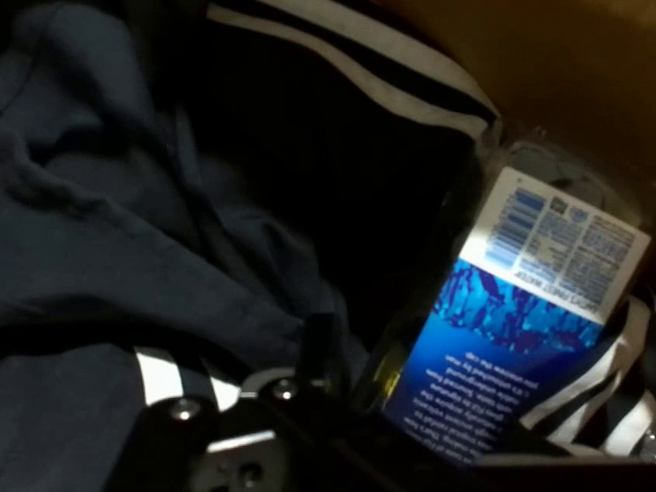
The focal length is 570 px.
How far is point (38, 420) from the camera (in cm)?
14.6
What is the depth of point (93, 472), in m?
0.145
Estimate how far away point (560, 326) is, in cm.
17.0
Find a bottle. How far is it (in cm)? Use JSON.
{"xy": [517, 326], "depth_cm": 17.0}
